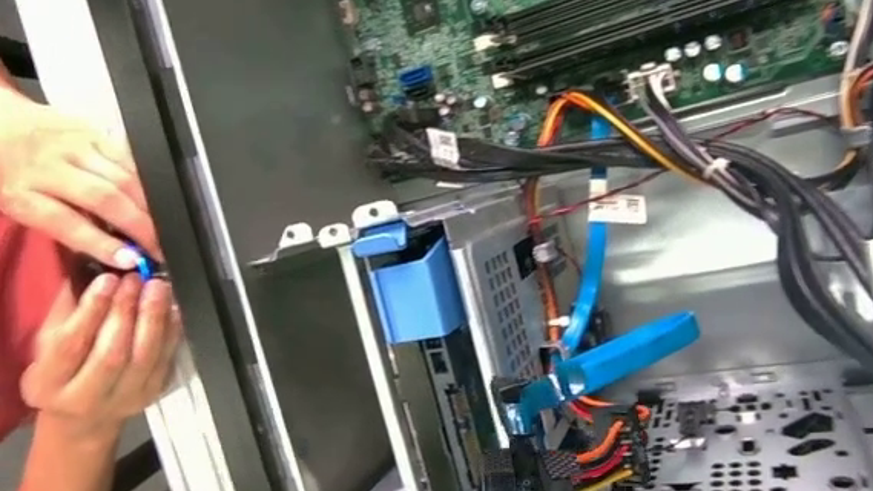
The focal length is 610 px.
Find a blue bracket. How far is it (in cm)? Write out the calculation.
Position in the image: (599, 367)
Opposite edges: (589, 350), (608, 384)
Apparent size = sqrt((608 - 589)^2 + (384 - 350)^2) = 39 px
True size: about 1.2 cm
Depth = focal length * true size / apparent size = 610 * 1.2 / 39 = 18.8 cm
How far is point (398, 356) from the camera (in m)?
0.214
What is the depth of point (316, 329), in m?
0.276
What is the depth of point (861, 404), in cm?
26.6
